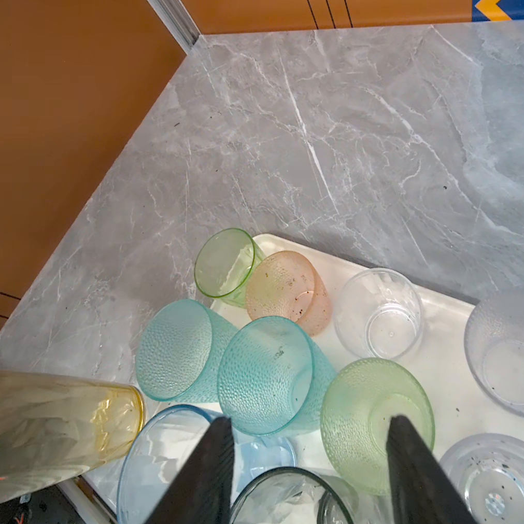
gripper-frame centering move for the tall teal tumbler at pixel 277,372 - 2.5 cm left / 11.1 cm down
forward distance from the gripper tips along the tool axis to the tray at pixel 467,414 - 13.9 cm
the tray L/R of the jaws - right
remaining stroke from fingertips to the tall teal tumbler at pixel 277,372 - 12.3 cm
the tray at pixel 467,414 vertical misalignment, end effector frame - 17.7 cm down
